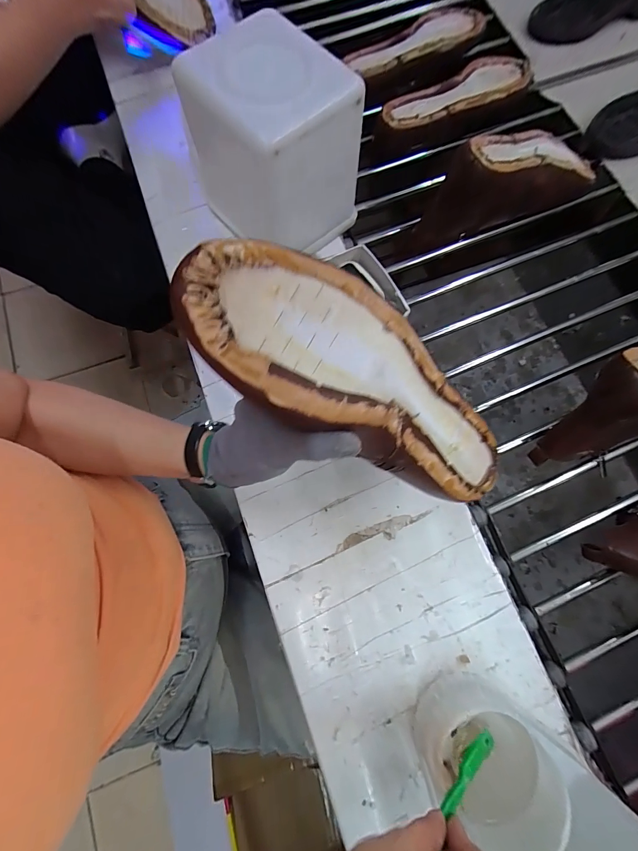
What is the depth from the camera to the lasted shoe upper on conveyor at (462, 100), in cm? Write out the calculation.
Edge pixels: (374, 143), (529, 66)
Actual size parallel to the image plane: about 27.2 cm
Size in pixels = sqrt((529 - 374)^2 + (143 - 66)^2) = 173 px
Focal length: about 360 px
Distance = focal length * actual size / size in pixels = 360 * 27.2 / 173 = 56.6 cm
